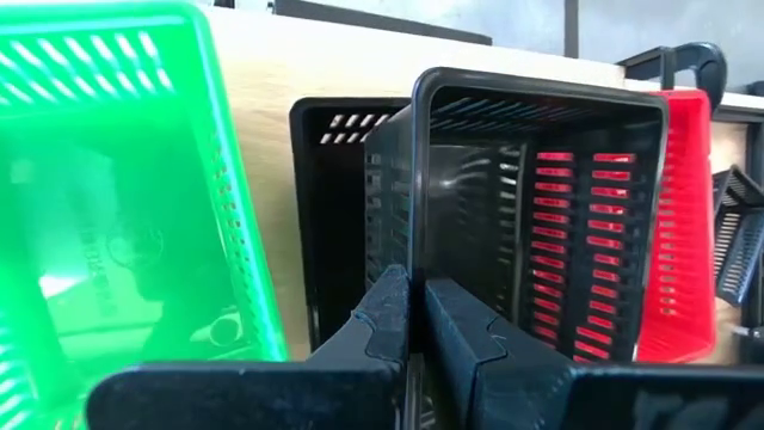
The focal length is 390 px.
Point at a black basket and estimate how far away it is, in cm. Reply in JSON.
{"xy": [738, 196], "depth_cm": 54.1}
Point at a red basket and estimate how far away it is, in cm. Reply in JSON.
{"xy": [677, 335], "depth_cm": 24.3}
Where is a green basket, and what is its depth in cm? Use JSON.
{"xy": [136, 286], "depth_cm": 17.5}
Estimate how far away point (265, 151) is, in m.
0.199
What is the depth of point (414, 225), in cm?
9.5
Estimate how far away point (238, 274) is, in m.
0.171
